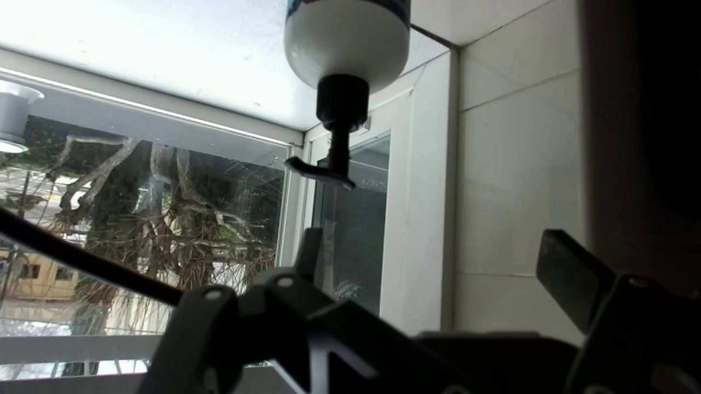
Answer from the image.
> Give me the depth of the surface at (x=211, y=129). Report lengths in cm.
59.9 centimetres
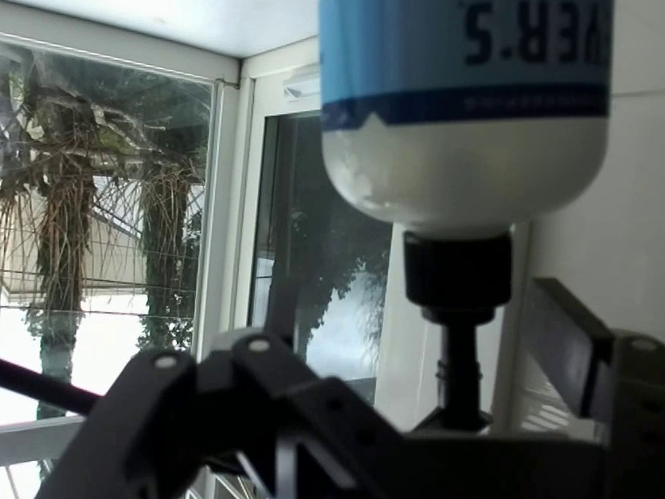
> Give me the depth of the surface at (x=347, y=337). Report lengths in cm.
44.1 centimetres
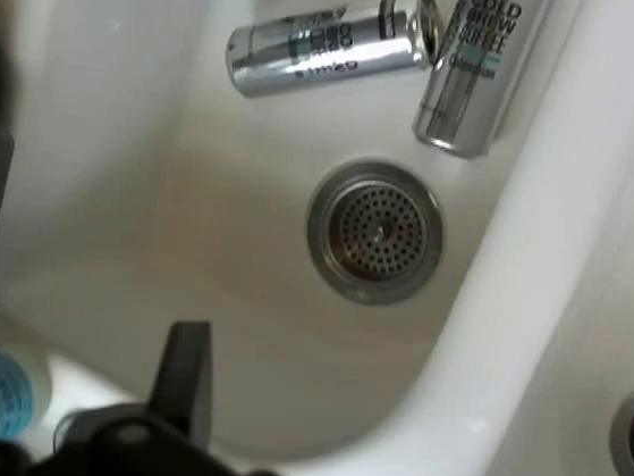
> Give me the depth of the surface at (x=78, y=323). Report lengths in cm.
57.5 centimetres
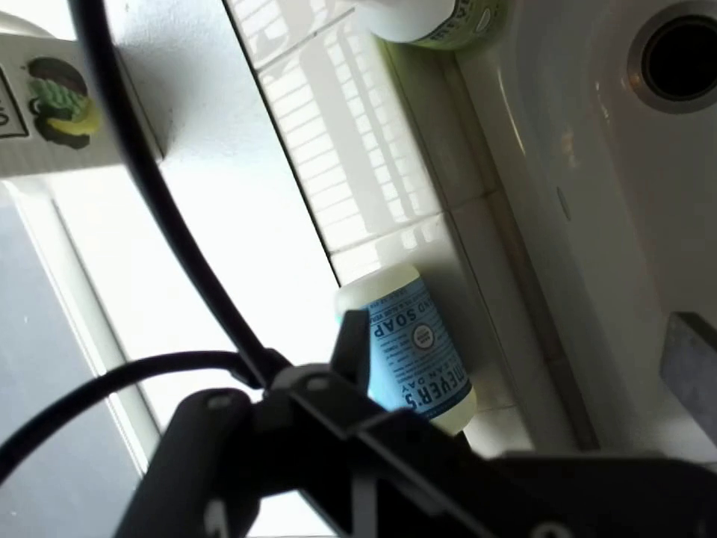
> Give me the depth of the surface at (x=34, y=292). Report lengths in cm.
67.8 centimetres
